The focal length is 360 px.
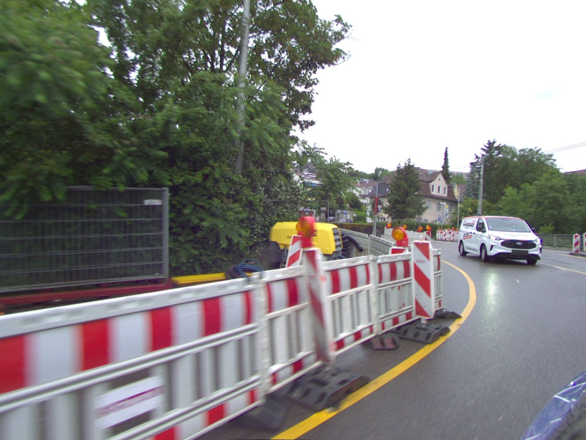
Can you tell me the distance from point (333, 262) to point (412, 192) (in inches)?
2092

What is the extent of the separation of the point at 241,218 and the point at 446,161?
77.4 meters

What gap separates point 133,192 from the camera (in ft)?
24.7

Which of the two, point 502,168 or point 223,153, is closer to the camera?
point 223,153

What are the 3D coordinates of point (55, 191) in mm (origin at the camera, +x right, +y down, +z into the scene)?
(-4148, -479, 6127)

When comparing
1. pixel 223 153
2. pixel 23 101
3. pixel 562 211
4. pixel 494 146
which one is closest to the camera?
pixel 23 101

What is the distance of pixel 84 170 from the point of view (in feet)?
23.0

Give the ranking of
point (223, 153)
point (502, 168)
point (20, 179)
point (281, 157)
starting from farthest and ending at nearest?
point (502, 168) > point (281, 157) > point (223, 153) > point (20, 179)

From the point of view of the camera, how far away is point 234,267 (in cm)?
815

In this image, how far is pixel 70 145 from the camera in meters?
7.54

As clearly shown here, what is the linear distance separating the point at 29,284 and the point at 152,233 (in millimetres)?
2526

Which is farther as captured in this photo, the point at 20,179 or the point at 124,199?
the point at 124,199

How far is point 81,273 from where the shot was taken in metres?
7.58

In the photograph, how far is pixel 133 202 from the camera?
7.26 m

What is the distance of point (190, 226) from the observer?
937 cm

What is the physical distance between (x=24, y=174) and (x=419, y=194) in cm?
5974

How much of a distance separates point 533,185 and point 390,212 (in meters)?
25.2

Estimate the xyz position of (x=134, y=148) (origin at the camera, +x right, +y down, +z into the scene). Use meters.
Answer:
(-3.39, -1.46, 7.56)

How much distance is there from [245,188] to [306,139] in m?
3.17

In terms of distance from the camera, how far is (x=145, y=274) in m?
7.58

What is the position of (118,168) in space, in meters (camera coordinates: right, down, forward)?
(-3.53, -0.99, 7.15)

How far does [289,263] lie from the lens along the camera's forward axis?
8.27 m

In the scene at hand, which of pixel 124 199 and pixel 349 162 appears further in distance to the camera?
pixel 349 162
